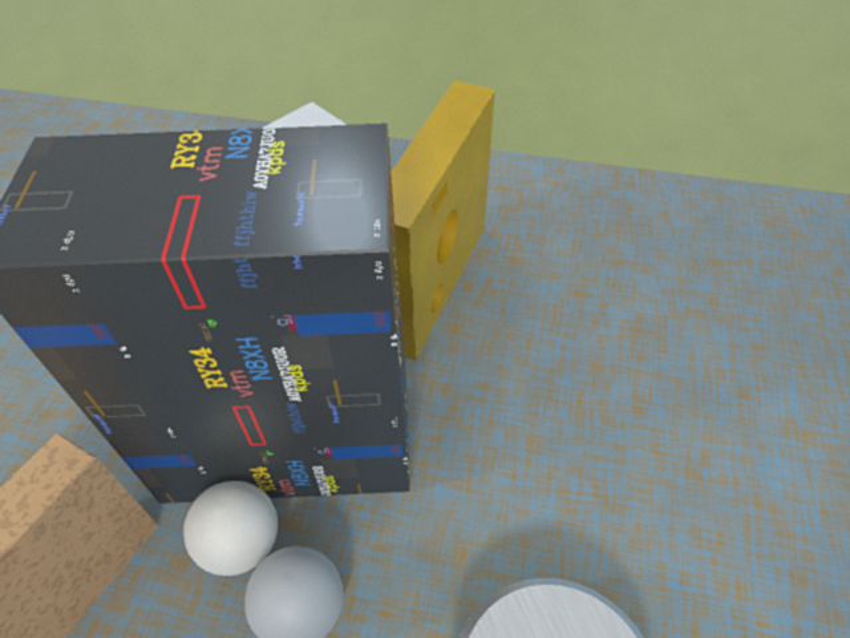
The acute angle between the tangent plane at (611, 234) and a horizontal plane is 0°.
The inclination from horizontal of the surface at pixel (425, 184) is 1°.
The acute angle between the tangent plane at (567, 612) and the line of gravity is 90°.
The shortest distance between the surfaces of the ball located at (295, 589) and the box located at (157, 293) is 3.5 cm.
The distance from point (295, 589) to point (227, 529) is 4.3 cm.
